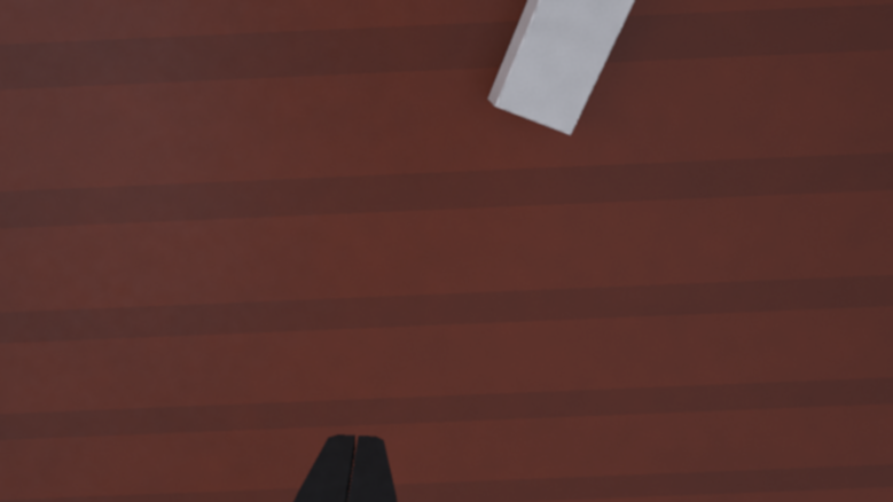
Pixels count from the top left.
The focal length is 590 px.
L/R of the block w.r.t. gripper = right
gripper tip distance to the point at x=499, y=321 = 12 cm
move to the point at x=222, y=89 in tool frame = 5 cm left, then 6 cm up, then 10 cm forward
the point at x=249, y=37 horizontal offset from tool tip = 4 cm left
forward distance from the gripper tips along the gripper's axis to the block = 9 cm
